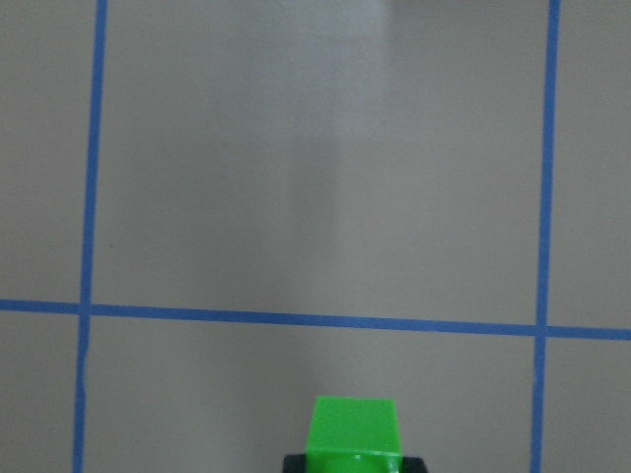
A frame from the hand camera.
### For this image, determine the depth of point 255,132. [centimeters] Leave out the unit.
40.3

### For this image, determine the depth of point 192,417. [centimeters] Leave out the unit.
40.2

### For this image, determine the depth of point 169,202. [centimeters] Leave out the unit.
40.3

### For this image, determine the depth of point 357,120. [centimeters] Leave out the unit.
40.3

### For this image, determine the depth of point 145,100. [centimeters] Leave out the unit.
40.4

### For this image, determine the depth of point 251,448. [centimeters] Leave out the unit.
40.2

### How far does the camera sit from point 607,185 (centimeters)? Leave out the unit.
40.2

### What's the distance between point 255,132 and point 607,185 (centimeters)? Leave out the unit.
31.4

